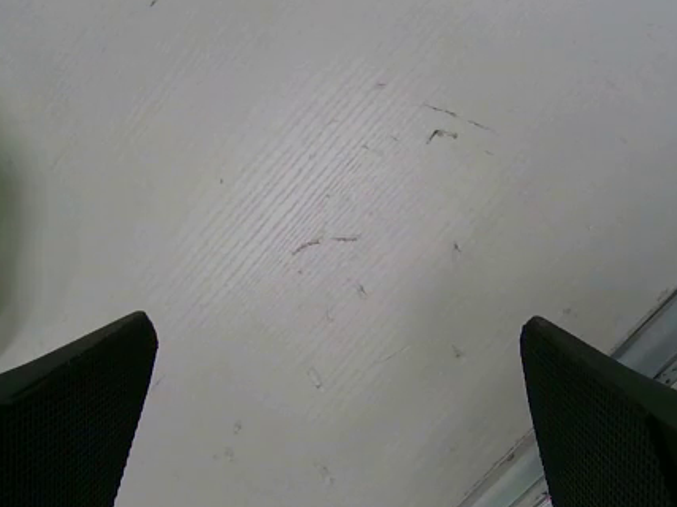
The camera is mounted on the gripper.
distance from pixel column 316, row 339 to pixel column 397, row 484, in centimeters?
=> approx 8.1 centimeters
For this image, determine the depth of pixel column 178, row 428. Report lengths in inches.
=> Close to 13.1 inches.
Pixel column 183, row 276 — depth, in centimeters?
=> Pixel column 183, row 276 sits about 33.3 centimeters away.
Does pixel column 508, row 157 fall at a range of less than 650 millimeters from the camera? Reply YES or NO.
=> YES.
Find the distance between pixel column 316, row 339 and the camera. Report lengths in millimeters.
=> 312 millimeters or so.
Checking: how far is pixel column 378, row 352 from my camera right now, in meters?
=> It's 0.303 meters away.
